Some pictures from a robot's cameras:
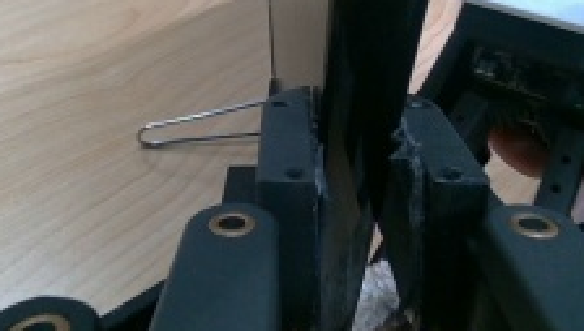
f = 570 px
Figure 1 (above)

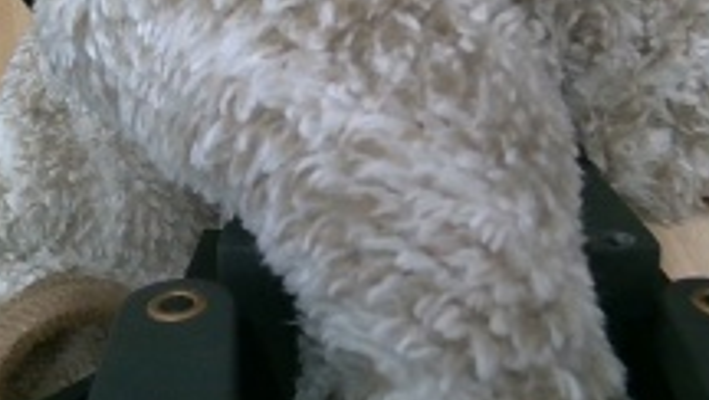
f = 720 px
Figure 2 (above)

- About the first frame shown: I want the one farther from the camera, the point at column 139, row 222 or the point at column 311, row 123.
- The point at column 139, row 222.
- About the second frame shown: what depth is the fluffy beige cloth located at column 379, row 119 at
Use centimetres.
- Approximately 7.4 centimetres.
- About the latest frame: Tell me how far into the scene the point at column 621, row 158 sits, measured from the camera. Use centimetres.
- Approximately 10.8 centimetres.
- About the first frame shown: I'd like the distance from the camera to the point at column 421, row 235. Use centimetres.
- Approximately 8.2 centimetres.
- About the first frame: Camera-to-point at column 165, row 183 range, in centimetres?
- Approximately 27.6 centimetres.
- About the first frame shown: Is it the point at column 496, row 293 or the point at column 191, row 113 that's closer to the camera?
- The point at column 496, row 293.
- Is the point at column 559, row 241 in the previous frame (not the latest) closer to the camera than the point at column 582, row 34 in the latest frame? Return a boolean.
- True
